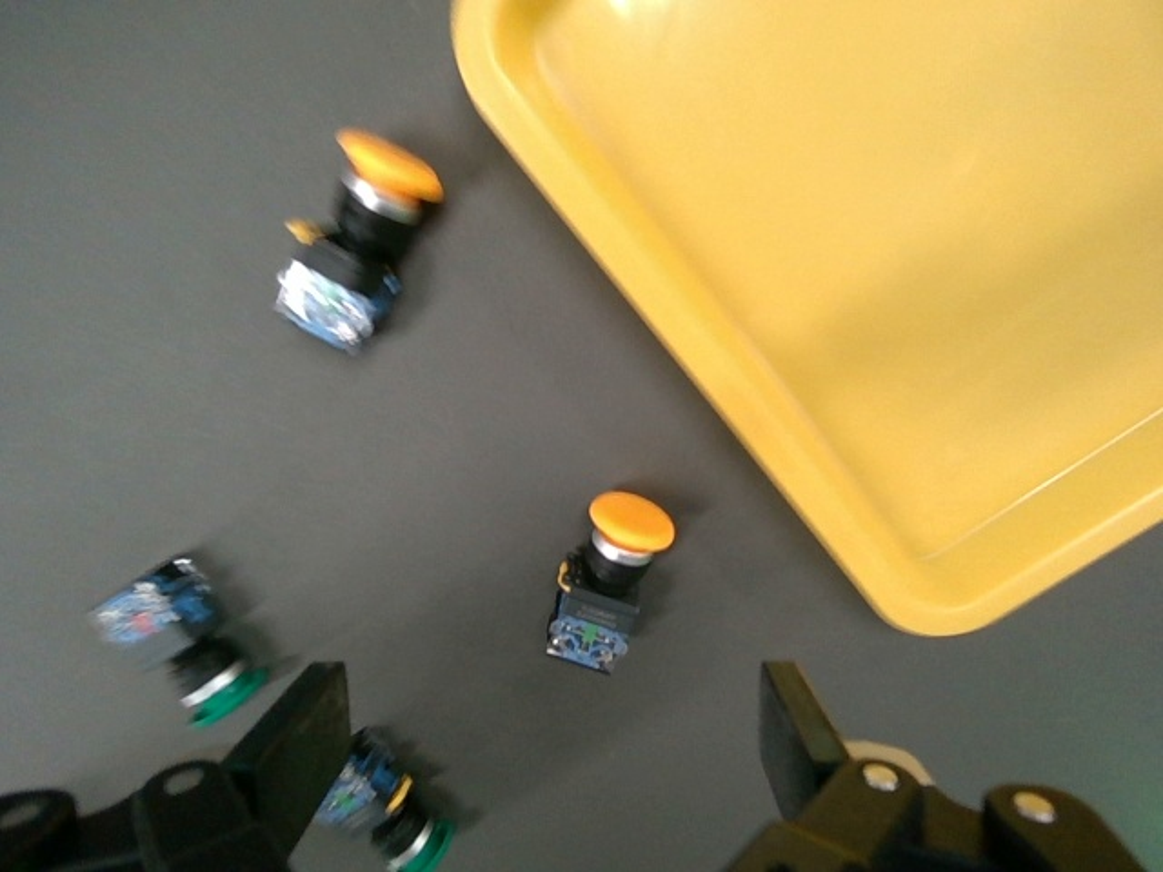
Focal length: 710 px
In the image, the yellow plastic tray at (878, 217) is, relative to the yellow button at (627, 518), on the right.
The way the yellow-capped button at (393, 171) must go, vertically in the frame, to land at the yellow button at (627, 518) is down.
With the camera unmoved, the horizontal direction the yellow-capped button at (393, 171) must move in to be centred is right.
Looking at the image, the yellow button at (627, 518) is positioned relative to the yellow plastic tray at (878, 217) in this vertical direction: down.
